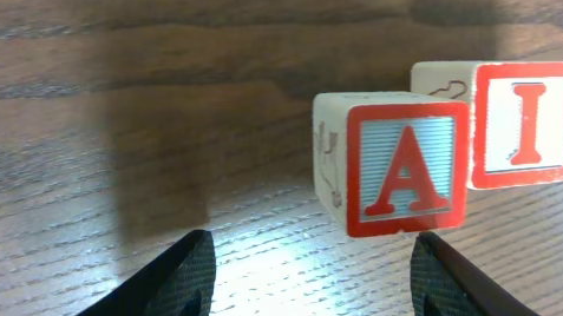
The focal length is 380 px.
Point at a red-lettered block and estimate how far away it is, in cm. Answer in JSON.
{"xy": [521, 94], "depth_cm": 9.0}
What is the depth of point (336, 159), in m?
0.087
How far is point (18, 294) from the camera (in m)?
0.097
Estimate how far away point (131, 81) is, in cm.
9.7
